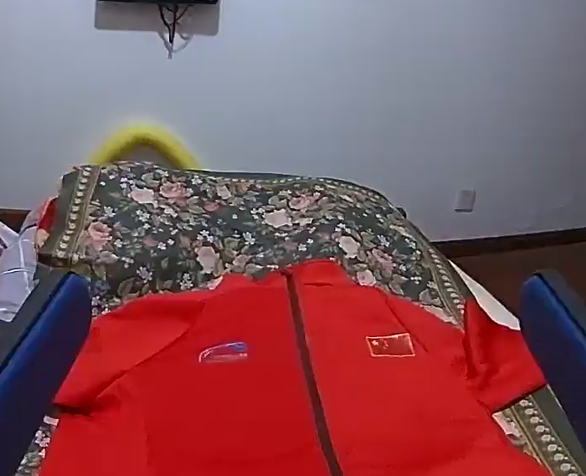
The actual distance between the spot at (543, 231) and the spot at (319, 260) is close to 1.8 m.
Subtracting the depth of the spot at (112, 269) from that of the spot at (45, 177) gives 0.9 m.
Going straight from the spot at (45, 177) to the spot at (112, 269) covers 1.1 m.
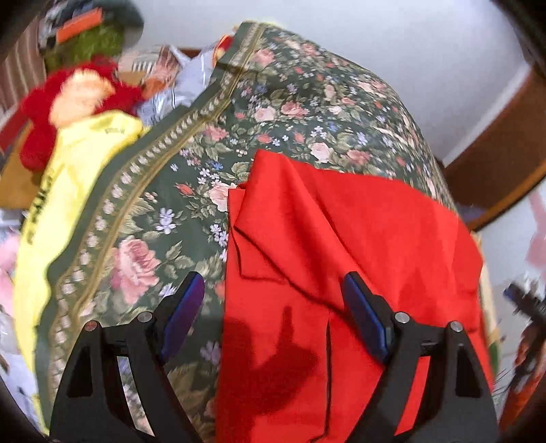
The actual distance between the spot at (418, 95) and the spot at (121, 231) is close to 1.9 m.
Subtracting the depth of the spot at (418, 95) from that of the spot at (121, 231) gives -1.0 m.
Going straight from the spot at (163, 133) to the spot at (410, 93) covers 1.7 m.
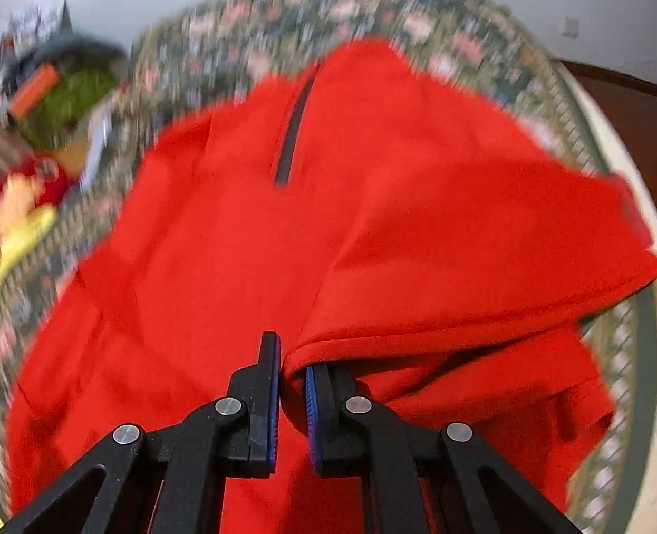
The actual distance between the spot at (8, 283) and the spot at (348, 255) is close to 0.5 m.
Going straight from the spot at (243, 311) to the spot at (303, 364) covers 0.1 m.
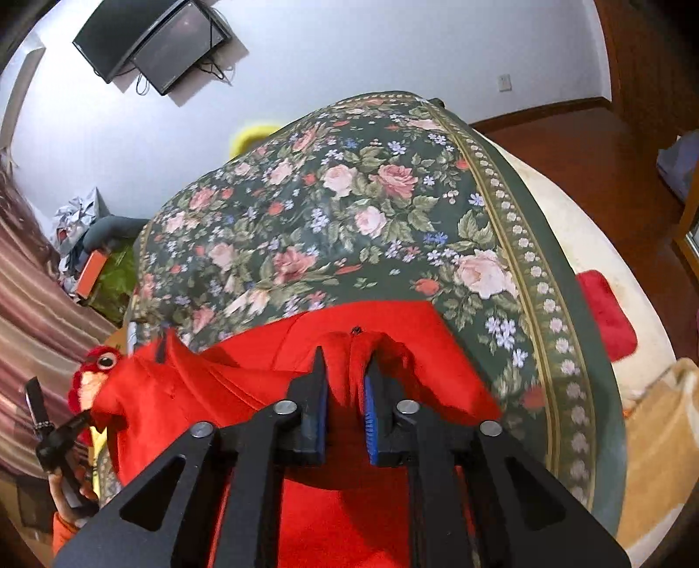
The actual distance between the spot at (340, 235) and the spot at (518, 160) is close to 0.3 m.
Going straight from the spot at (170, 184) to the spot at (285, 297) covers 1.4 m.
